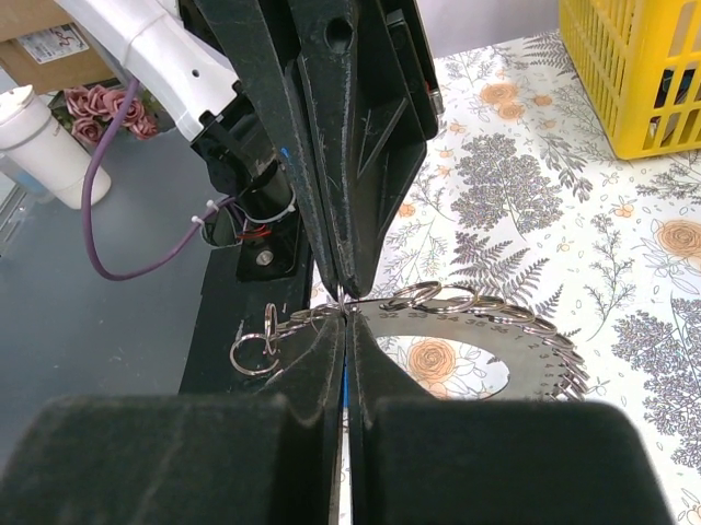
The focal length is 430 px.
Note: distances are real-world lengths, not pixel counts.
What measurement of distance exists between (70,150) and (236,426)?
708 millimetres

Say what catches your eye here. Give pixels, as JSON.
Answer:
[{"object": "key", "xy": [344, 383]}]

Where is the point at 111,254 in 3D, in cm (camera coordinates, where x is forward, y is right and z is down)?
(56.7, -31.8, -1.7)

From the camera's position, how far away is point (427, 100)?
171 millimetres

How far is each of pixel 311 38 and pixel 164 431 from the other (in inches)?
5.01

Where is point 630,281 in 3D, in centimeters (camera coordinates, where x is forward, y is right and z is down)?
(35.1, 23.0, 1.2)

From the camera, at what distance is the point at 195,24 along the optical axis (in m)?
0.27

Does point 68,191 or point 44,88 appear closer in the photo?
point 68,191

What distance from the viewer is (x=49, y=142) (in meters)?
0.57

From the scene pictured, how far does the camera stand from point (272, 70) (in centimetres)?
13.5

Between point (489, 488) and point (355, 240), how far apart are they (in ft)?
0.36

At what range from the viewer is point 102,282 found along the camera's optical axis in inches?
21.17

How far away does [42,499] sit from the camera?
29mm

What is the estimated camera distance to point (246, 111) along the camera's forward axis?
40.4cm

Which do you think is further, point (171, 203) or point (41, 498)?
point (171, 203)

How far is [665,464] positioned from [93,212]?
722 millimetres

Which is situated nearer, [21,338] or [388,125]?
[388,125]

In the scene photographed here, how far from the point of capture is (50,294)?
1.818 feet
